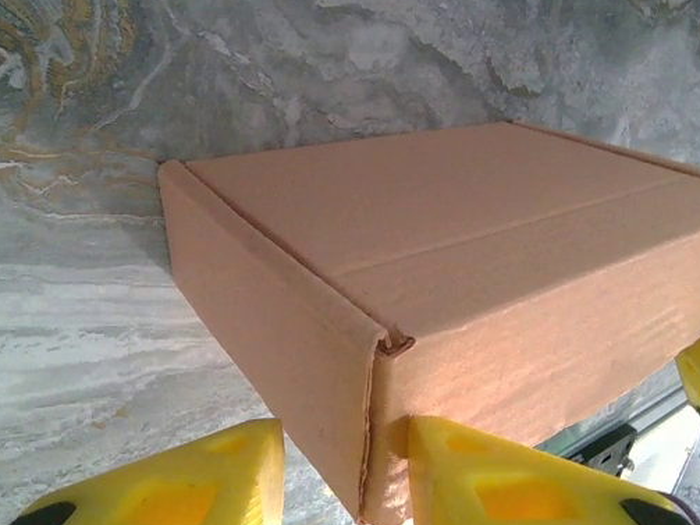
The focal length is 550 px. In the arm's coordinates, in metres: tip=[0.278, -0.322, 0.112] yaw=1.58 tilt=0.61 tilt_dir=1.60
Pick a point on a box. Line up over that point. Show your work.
Box: at (493, 276)
Going straight down, the gripper lands at: (334, 438)
Gap right in the image ≈ 0.035 m
Gap up in the image ≈ 0.022 m
Image right, in the arm's axes = (cos(yaw), sin(yaw)) = (cos(1.58), sin(1.58)) = (-0.009, 1.000)
Image up, in the arm's axes = (-sin(yaw), cos(yaw)) = (-1.000, -0.009)
Move = gap right × image right + gap up × image up = 0.035 × (-0.009, 1.000) + 0.022 × (-1.000, -0.009) = (-0.022, 0.035) m
Target = tip + move = (0.278, -0.322) + (-0.022, 0.035) = (0.256, -0.287) m
Distance to move = √((-0.022)² + 0.035²) = 0.041 m
Lined up already (within 0.02 m)? 0.041 ≥ 0.02, so no
